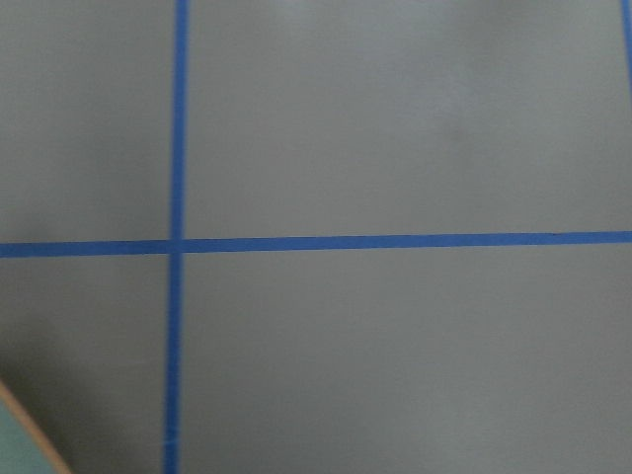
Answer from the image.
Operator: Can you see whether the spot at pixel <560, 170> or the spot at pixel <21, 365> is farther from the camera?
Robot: spot at pixel <560, 170>
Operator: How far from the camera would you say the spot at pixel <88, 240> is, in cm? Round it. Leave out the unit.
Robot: 32
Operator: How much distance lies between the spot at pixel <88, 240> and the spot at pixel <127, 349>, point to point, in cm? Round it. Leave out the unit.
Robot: 8
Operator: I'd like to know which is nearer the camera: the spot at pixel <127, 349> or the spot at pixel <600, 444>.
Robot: spot at pixel <127, 349>
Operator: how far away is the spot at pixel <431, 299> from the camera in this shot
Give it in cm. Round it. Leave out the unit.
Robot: 36
